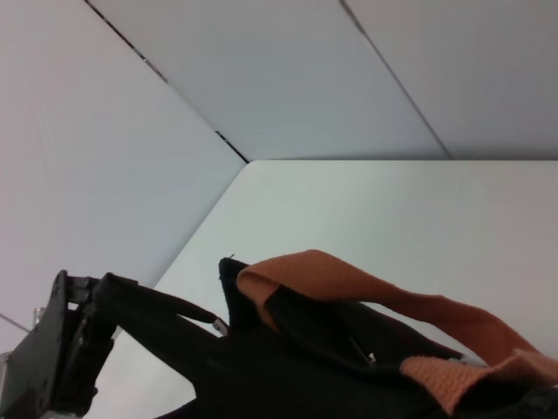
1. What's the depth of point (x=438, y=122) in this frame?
Roughly 53.9 centimeters
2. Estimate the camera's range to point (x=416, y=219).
Roughly 55.2 centimeters
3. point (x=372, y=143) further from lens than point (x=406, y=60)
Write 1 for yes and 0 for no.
1
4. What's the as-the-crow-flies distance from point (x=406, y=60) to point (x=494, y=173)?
Roughly 14.4 centimeters
